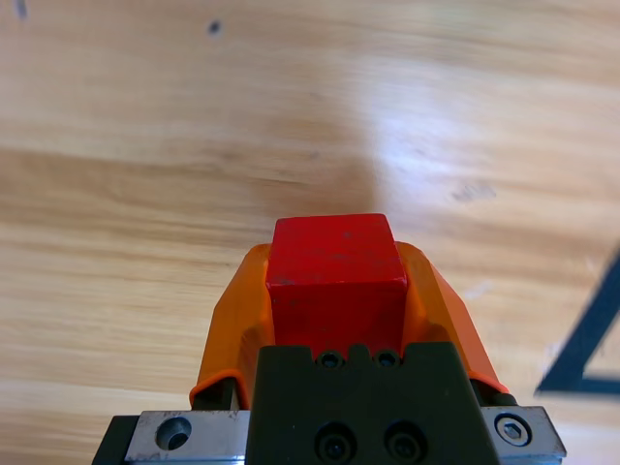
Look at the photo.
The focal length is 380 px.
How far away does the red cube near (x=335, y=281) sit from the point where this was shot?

~0.108 m.

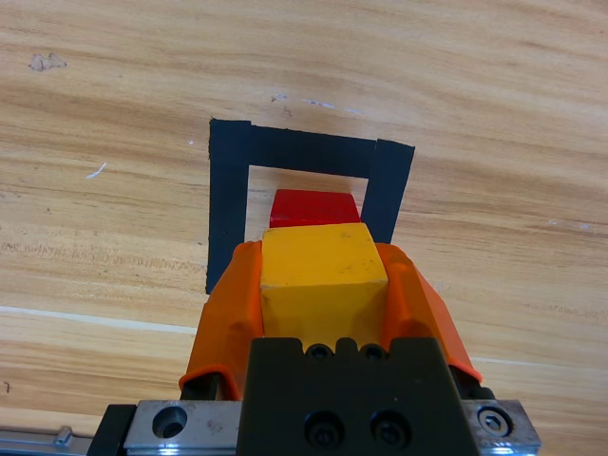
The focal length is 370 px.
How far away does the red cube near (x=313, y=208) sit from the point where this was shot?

~0.175 m.

